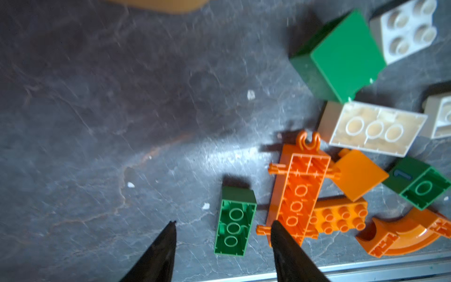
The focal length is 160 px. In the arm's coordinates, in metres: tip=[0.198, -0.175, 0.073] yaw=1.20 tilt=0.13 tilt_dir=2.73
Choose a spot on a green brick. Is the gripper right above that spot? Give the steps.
Green brick: at (238, 205)
Spot straight below the gripper: (223, 171)
Gap right in the picture ≈ 0.014 m
Gap up in the picture ≈ -0.023 m
Picture right, in the arm's axes = (cos(yaw), sin(yaw)) = (cos(1.20), sin(1.20)) = (0.362, 0.932)
Picture up, in the arm's axes = (-sin(yaw), cos(yaw)) = (-0.932, 0.362)
Move = gap right × picture right + gap up × picture up = 0.014 × (0.362, 0.932) + (-0.023) × (-0.932, 0.362) = (0.027, 0.005) m
Goal = tip + move = (0.198, -0.175) + (0.027, 0.005) = (0.225, -0.170) m
Length of the move = √(0.027² + 0.005²) = 0.027 m
Lined up (within 0.02 m)? 0.027 ≥ 0.02, so no
